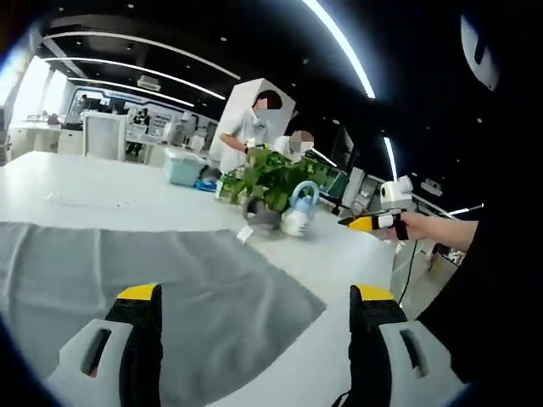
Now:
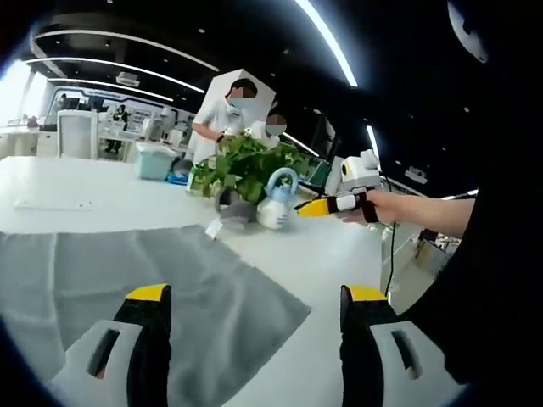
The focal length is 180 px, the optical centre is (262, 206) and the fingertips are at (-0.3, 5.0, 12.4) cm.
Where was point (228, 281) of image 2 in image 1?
[260, 278]
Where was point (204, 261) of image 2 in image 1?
[239, 261]
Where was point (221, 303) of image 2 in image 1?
[255, 296]
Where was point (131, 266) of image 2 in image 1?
[177, 263]
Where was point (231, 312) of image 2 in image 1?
[263, 304]
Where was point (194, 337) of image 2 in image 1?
[234, 323]
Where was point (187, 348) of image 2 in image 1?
[228, 332]
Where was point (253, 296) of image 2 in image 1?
[280, 292]
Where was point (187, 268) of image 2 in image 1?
[225, 266]
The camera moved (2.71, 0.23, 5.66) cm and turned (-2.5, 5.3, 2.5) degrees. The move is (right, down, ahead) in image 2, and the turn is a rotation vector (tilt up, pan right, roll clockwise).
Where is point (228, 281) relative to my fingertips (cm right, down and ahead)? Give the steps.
In image 1: (260, 278)
Lens distortion: too large to triangulate
Estimated depth ≈ 28.6 cm
Right of the camera ≈ -5.8 cm
Down from the camera ≈ 12.8 cm
Offset = (right, down, depth) − fingertips = (-5.8, 12.8, 28.6) − (-0.3, 5.0, 12.4) = (-5.5, 7.8, 16.2) cm
Between the fingers? no
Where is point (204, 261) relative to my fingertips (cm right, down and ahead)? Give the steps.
In image 1: (239, 261)
Lens distortion: too large to triangulate
Estimated depth ≈ 31.4 cm
Right of the camera ≈ -10.8 cm
Down from the camera ≈ 10.4 cm
Offset = (right, down, depth) − fingertips = (-10.8, 10.4, 31.4) − (-0.3, 5.0, 12.4) = (-10.5, 5.4, 19.0) cm
Between the fingers? no
